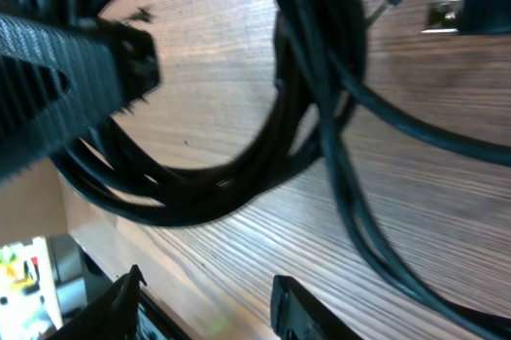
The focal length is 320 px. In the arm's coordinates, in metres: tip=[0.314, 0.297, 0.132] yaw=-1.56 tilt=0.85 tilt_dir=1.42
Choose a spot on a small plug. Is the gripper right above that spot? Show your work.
Small plug: at (468, 17)
Where the gripper would land: (391, 186)
Gap right in the picture ≈ 0.020 m
Gap up in the picture ≈ 0.087 m
Picture right, in the arm's axes = (cos(yaw), sin(yaw)) = (cos(-1.56), sin(-1.56)) = (0.011, -1.000)
Picture up, in the arm's axes = (-sin(yaw), cos(yaw)) = (1.000, 0.011)
Move = gap right × picture right + gap up × picture up = 0.020 × (0.011, -1.000) + 0.087 × (1.000, 0.011) = (0.087, -0.019) m
Goal = tip + move = (0.314, 0.297) + (0.087, -0.019) = (0.401, 0.278) m
Length of the move = √(0.087² + (-0.019)²) = 0.089 m
Lined up (within 0.02 m)? 0.089 ≥ 0.02, so no
